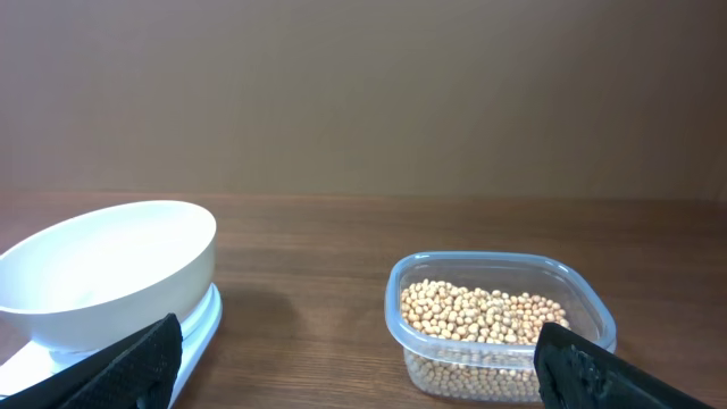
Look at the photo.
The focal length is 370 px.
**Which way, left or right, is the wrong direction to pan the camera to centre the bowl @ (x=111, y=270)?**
Right.

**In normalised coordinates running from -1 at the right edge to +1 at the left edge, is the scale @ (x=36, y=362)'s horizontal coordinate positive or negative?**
Positive.

